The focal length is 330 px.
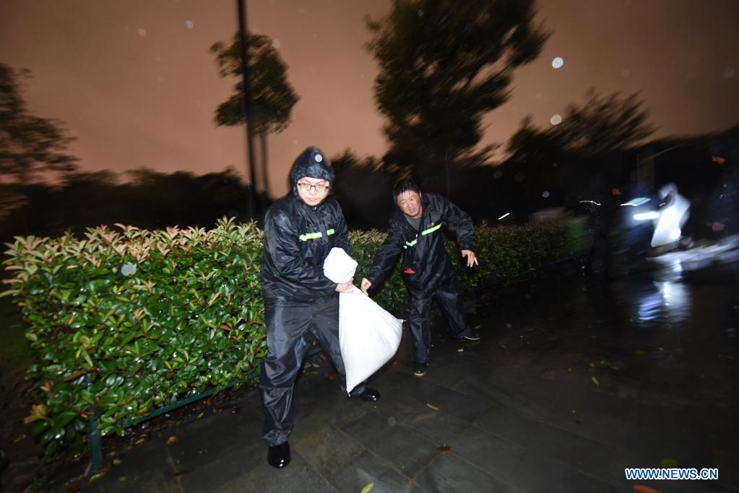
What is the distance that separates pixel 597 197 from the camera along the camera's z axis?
6559 millimetres

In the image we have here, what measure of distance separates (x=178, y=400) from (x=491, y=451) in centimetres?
252

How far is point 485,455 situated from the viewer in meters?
2.15

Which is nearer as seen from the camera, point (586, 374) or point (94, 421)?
point (94, 421)

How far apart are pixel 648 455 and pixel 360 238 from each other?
337 centimetres

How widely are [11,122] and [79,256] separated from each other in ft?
37.5

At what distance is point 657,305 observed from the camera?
478 centimetres

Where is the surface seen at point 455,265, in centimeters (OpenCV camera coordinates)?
(145, 32, 557)

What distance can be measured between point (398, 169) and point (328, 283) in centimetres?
1197

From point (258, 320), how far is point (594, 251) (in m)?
6.83

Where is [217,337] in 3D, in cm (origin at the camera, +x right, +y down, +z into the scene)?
(-126, 75, 274)

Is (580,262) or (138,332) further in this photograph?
(580,262)

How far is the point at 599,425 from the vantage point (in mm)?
2346

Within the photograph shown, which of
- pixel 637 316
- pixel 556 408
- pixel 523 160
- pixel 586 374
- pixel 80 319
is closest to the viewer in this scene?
pixel 80 319

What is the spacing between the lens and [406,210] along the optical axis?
130 inches

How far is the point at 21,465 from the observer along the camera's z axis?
238cm

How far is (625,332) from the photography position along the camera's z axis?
393 centimetres

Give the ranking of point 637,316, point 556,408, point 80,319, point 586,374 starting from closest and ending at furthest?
point 80,319 < point 556,408 < point 586,374 < point 637,316

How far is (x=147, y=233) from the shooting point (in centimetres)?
282

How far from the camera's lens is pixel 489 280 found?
6.48 metres

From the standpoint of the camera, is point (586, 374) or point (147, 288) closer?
point (147, 288)

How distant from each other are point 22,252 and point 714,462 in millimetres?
4445

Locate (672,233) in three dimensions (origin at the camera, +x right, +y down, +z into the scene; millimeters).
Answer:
(7661, -337, 8328)
